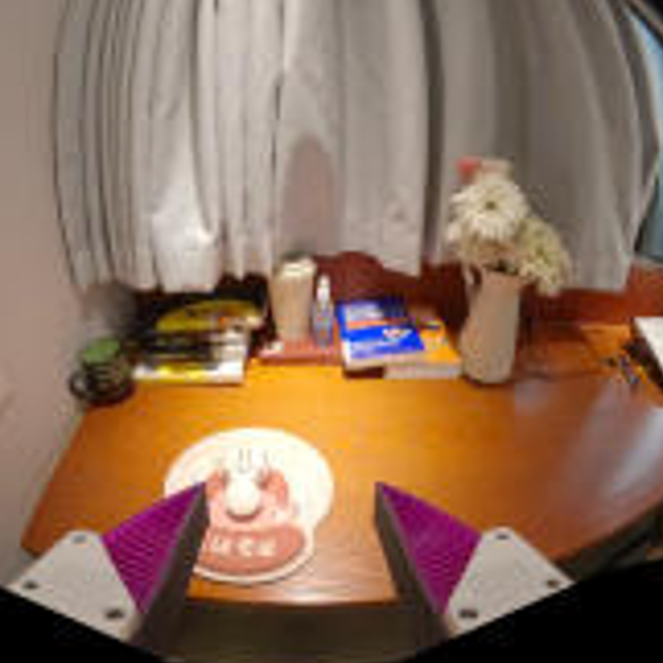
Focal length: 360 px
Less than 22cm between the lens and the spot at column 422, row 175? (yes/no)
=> no
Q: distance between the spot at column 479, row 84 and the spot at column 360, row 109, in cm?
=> They're about 23.7cm apart.
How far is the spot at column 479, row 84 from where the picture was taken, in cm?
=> Somewhere near 47.7cm.
